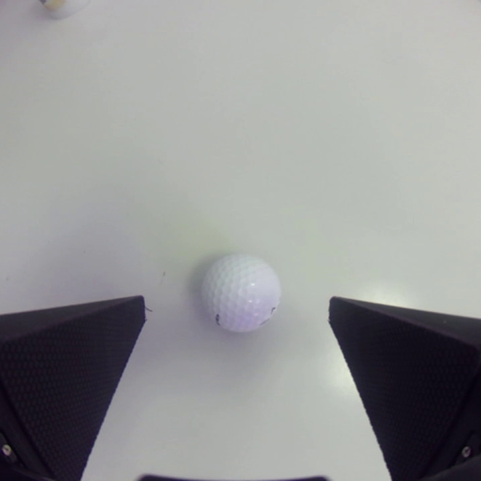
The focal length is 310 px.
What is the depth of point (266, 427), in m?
0.164
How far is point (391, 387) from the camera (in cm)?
6.7
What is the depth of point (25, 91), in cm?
25.0
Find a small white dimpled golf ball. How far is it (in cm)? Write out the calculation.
Pixel: (240, 292)
Opposite edges: (203, 274), (275, 310)
Span in pixels = √((275 - 203)² + (310 - 274)²) = 80 px
Real span ≈ 4.2 cm
Depth = focal length · real span / span in pixels = 310 · 4.2 / 80 = 16.3 cm
